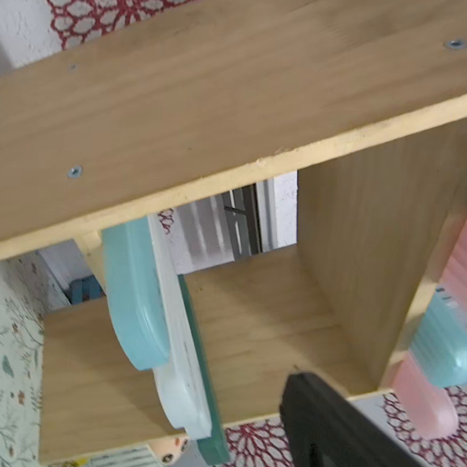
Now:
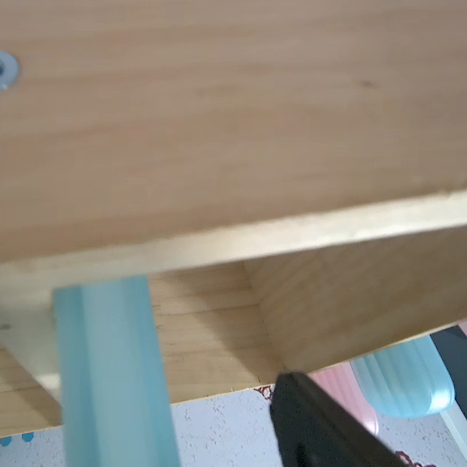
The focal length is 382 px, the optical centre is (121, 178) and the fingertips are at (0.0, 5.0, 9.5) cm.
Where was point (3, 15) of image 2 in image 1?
[78, 158]
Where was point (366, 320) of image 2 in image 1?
[390, 305]
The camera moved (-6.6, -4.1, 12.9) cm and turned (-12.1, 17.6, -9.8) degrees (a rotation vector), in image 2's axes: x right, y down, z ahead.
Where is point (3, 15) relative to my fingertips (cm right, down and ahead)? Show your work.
In image 1: (78, 158)
Lens distortion: small, but non-square pixels can throw off triangulation
Depth ≈ 7.6 cm
Right of the camera ≈ -2.3 cm
Down from the camera ≈ -3.0 cm
Offset = (right, down, depth) − fingertips = (-2.3, -3.0, 7.6) − (0.0, 5.0, 9.5) = (-2.3, -8.0, -1.9) cm
Between the fingers? no
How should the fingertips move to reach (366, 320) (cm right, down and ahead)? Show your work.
In image 1: (390, 305)
Lens distortion: small
With the camera's turn undone = (390, 305) rotated by (12.1, -17.6, 9.8) degrees = (220, 236)
Disparity in x = 220 − 366 = -146 px
Pixels from centre = 220 − 121 = 99 px
Depth = (focal length × move right − pixels from centre × move ahead) ÷ disparity = (382 × (-6.6) − 99 × 12.9) ÷ (-146) = (-2521.2 − 1277.1) ÷ (-146) = -3798.3 ÷ (-146) = 26.0 cm
Right of the camera ≈ 16.8 cm
Down from the camera ≈ 9.1 cm
Offset = (right, down, depth) − fingertips = (16.8, 9.1, 26.0) − (0.0, 5.0, 9.5) = (16.8, 4.1, 16.5) cm
Between the fingers? no
